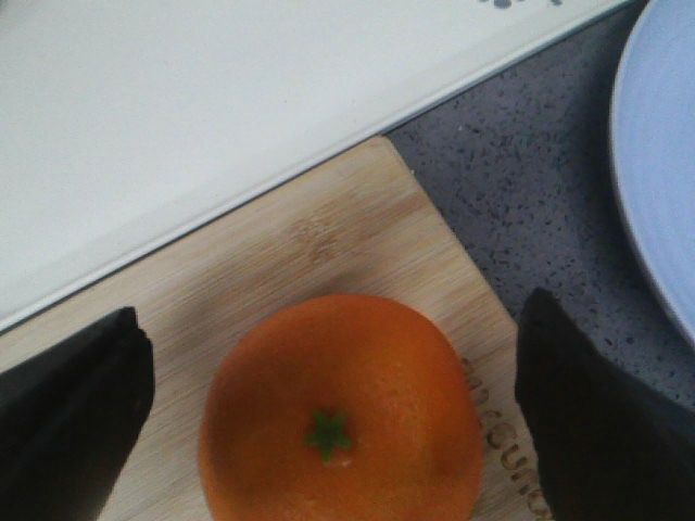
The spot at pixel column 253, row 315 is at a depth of 0.188 metres.
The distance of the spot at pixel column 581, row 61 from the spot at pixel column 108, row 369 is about 0.221 metres.
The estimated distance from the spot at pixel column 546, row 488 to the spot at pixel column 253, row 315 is 0.118 metres.
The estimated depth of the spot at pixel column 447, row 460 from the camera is 0.120 metres.
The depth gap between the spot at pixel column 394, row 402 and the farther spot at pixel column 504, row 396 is 0.058 metres.
